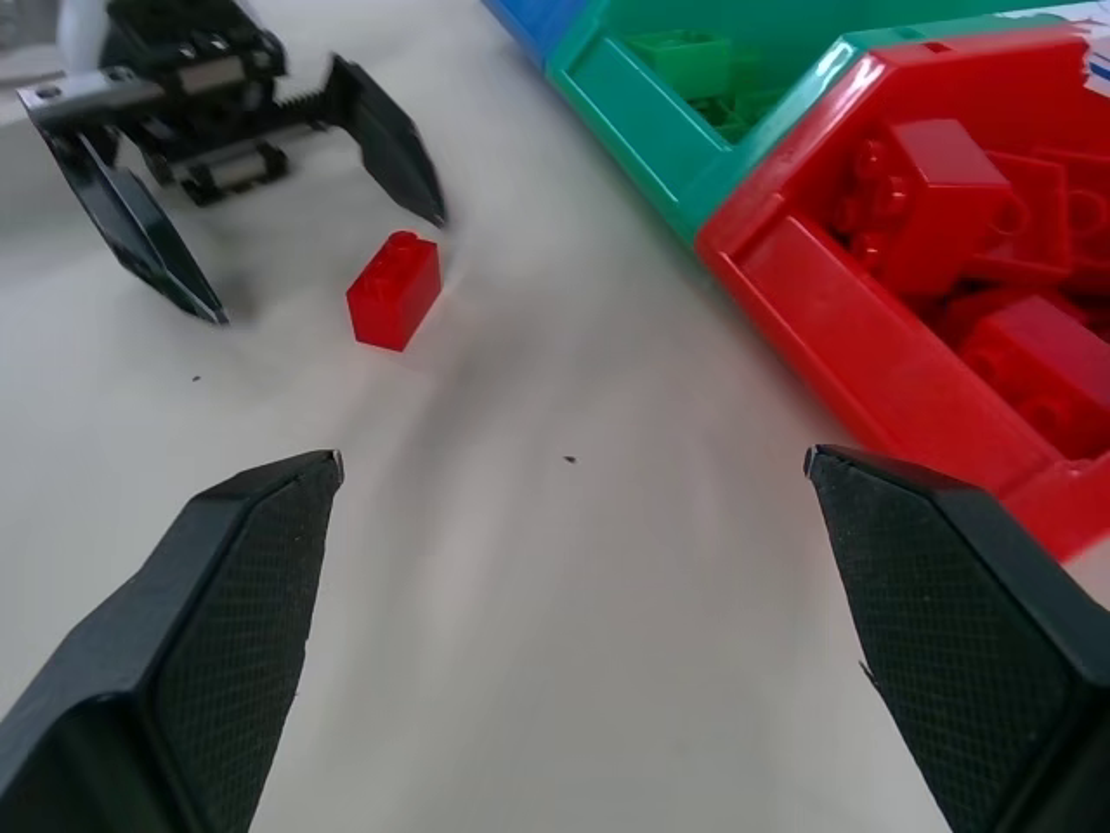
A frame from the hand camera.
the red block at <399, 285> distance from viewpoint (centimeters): 20.2
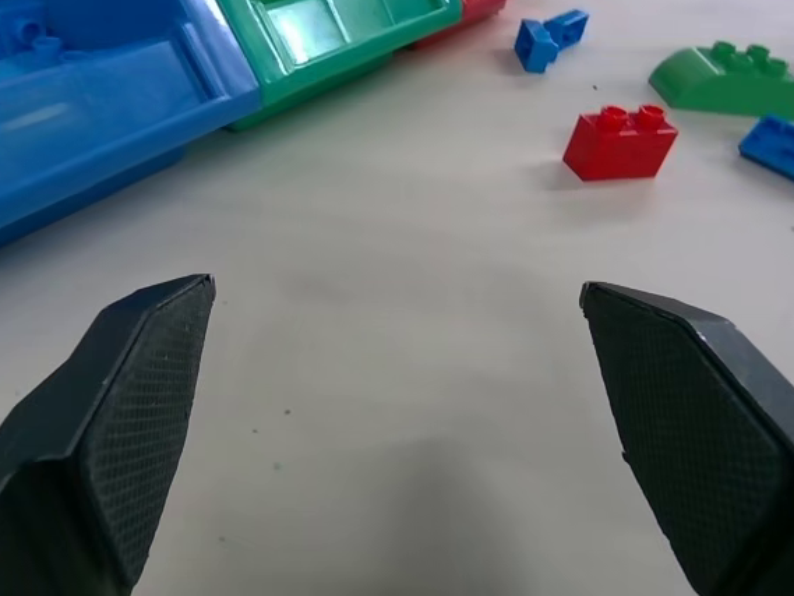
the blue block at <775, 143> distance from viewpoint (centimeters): 21.4
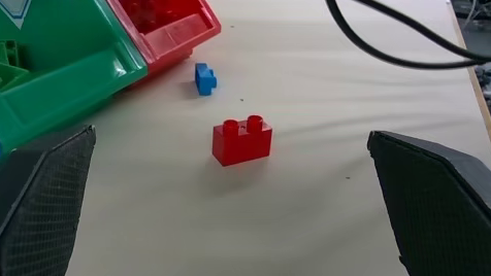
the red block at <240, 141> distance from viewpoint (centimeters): 23.6
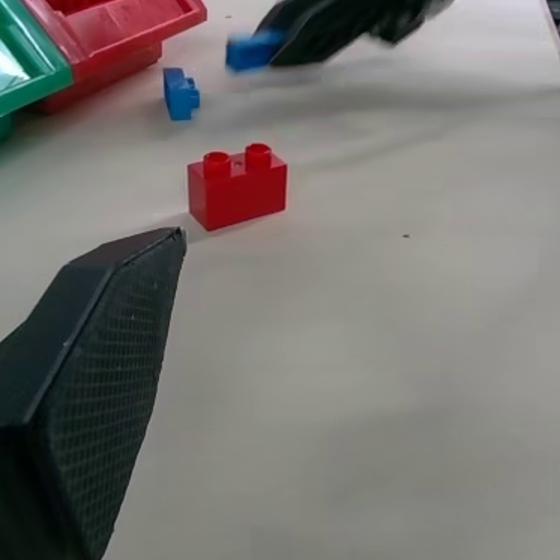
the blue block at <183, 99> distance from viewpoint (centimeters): 28.3
